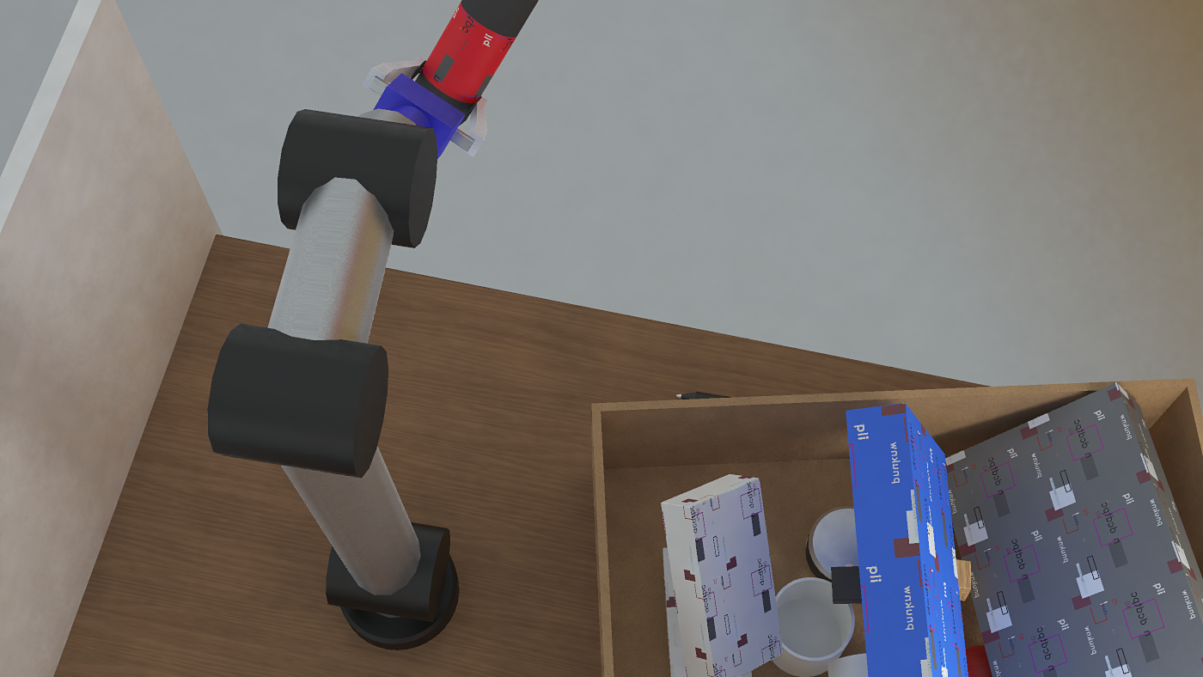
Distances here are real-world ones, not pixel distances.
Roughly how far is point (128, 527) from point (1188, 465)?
3.597 feet

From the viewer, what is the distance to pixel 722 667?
1433 mm

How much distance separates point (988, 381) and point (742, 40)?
30.18 inches

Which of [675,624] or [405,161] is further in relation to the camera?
[675,624]

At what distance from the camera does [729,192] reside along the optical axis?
8.669ft

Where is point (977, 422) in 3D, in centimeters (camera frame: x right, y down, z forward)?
(38.8, 8.7, 158.5)

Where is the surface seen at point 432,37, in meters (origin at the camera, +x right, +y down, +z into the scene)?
(-0.306, -0.545, 2.776)

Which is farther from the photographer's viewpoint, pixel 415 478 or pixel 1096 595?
pixel 415 478

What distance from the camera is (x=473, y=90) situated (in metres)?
1.43

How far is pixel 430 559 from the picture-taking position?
1.48 meters

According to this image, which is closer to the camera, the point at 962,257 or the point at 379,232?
the point at 379,232

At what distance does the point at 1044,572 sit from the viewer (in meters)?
1.47

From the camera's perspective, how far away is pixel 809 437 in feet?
5.26

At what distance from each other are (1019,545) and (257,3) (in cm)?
186.0

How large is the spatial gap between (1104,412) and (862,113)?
130.2 centimetres

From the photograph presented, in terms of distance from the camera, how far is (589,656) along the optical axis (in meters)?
1.58

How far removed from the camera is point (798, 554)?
1.62 meters

